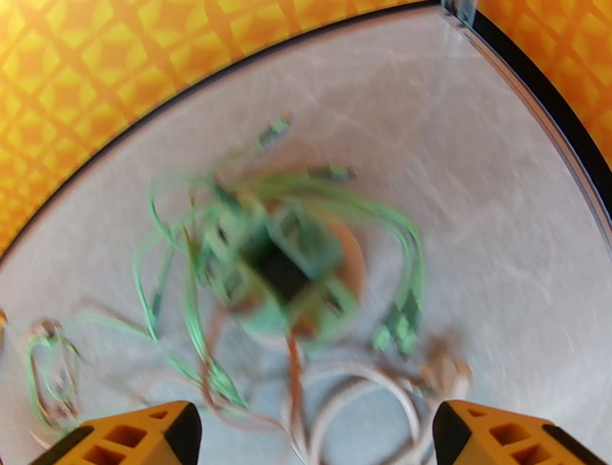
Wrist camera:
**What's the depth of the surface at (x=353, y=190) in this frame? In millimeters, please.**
257 millimeters

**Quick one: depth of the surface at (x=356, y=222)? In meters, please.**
0.250 meters

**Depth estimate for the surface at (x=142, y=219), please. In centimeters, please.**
28.7 centimeters

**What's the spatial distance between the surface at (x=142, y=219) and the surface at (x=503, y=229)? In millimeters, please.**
331 millimeters

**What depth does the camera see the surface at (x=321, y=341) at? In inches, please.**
6.5 inches

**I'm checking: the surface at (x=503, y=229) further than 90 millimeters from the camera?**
yes

